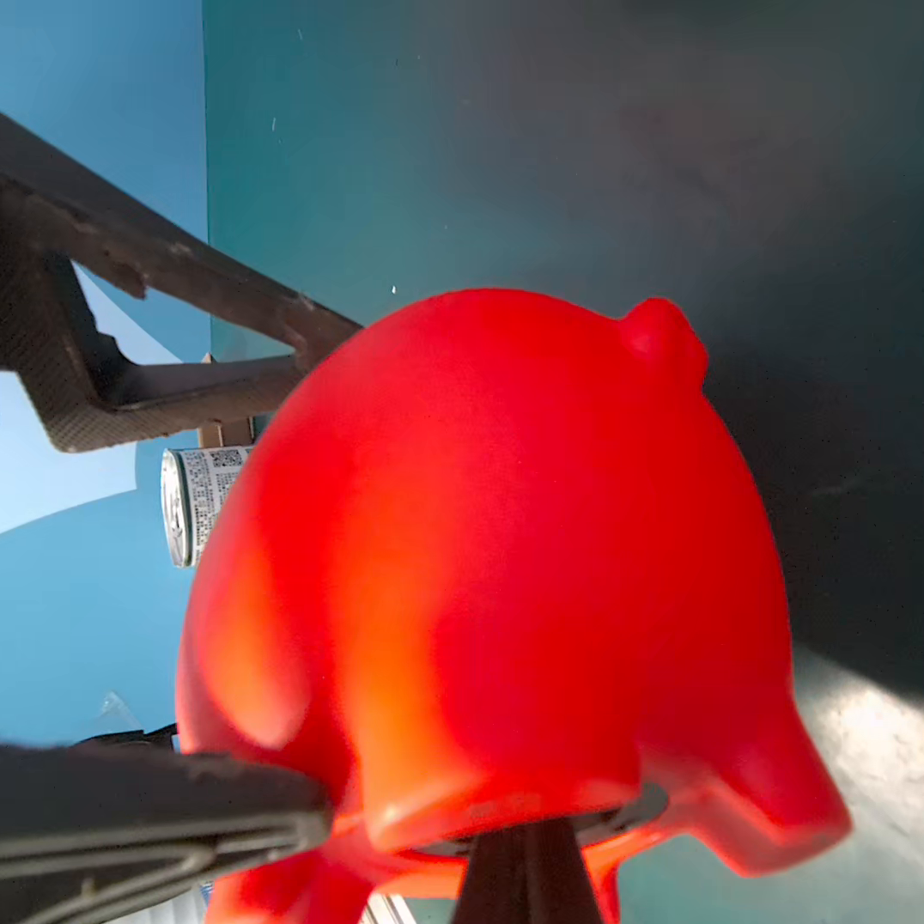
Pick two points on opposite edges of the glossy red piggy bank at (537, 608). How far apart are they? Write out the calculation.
Actual size ≈ 9.0 cm
Edges: (181, 652), (781, 579)
Apparent size = √((781 − 181)² + (652 − 579)²) = 604 px
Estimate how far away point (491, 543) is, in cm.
6.9
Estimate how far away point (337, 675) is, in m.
0.072
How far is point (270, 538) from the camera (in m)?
0.082
